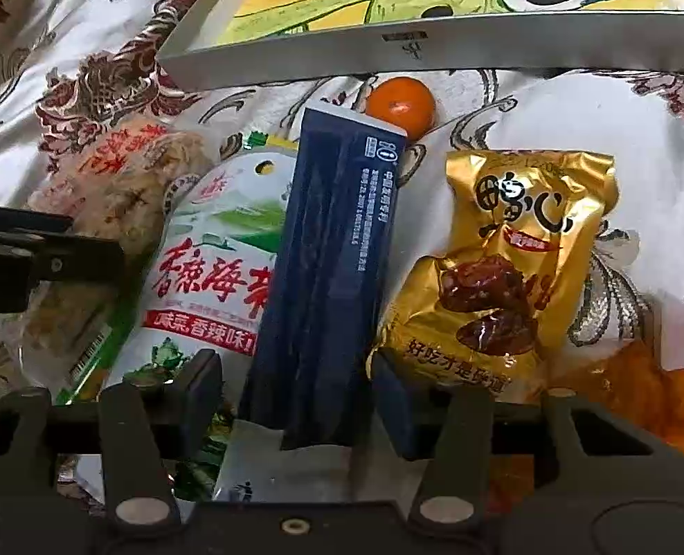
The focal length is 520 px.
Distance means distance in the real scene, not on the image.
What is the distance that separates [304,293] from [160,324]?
54mm

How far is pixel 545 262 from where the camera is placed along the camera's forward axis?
0.531ft

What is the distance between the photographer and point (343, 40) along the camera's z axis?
25.7 cm

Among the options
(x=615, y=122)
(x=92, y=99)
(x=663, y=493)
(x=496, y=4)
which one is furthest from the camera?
(x=92, y=99)

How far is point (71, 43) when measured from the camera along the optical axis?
365 millimetres

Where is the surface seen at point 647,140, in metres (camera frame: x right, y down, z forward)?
(0.120, -0.050, 0.171)

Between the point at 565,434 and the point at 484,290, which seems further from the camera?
the point at 484,290

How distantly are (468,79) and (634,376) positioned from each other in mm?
172

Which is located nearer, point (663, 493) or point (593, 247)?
point (663, 493)

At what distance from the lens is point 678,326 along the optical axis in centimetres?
13.8

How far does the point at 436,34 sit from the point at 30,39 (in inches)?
17.66

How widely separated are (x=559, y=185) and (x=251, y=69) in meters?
0.21

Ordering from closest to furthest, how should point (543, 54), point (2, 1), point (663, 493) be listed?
point (663, 493) < point (543, 54) < point (2, 1)

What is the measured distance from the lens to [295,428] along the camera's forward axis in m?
0.16

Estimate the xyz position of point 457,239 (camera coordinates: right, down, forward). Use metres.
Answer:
(0.040, -0.013, 0.176)

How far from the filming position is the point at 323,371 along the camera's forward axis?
0.546 feet

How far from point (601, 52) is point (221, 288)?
0.20 meters

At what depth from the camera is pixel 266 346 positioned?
169 millimetres

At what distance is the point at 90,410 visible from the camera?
8.5 centimetres

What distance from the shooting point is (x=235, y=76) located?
0.31m

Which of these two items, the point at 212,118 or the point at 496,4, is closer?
the point at 496,4

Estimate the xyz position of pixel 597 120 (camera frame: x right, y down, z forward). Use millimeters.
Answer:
(103, -60, 182)

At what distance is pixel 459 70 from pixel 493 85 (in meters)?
0.02
